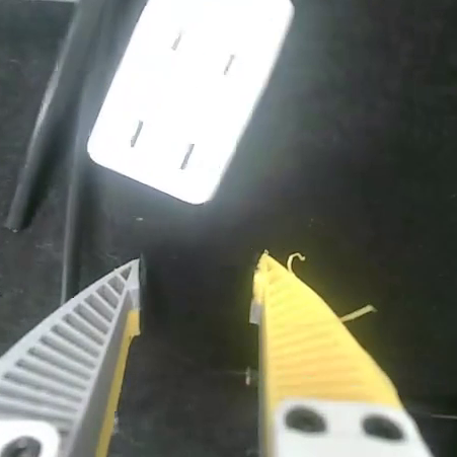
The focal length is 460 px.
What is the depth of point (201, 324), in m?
0.131
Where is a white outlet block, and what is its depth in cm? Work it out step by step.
Location: (188, 86)
Edge pixels: (126, 49), (255, 105)
Size in pixels = sqrt((255 - 126)**2 + (105 - 49)**2) = 141 px
Actual size ~ 3.0 cm
Distance = focal length * actual size / size in pixels = 460 * 3.0 / 141 = 9.8 cm
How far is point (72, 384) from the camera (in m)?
0.084
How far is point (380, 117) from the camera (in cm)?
12.4
